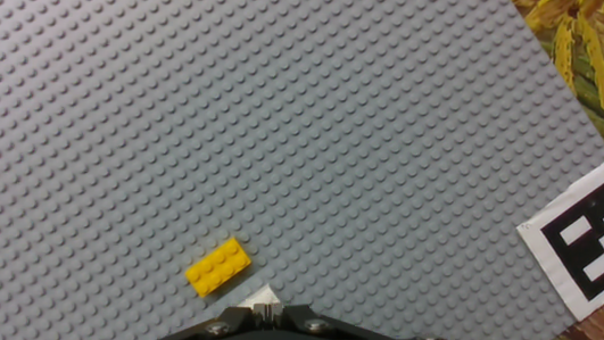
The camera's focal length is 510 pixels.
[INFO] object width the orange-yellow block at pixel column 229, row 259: 17 millimetres.
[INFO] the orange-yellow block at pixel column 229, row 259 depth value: 270 millimetres.
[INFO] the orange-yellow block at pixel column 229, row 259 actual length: 32 millimetres.
